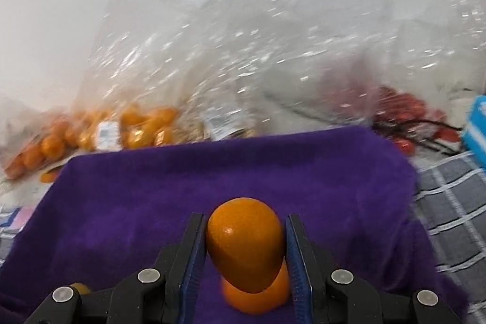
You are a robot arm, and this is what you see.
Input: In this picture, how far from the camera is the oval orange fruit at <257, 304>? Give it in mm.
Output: 152 mm
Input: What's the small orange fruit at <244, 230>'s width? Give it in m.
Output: 0.029 m
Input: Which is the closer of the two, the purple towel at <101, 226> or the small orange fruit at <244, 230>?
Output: The small orange fruit
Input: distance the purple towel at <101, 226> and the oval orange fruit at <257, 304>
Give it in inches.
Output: 6.9 in
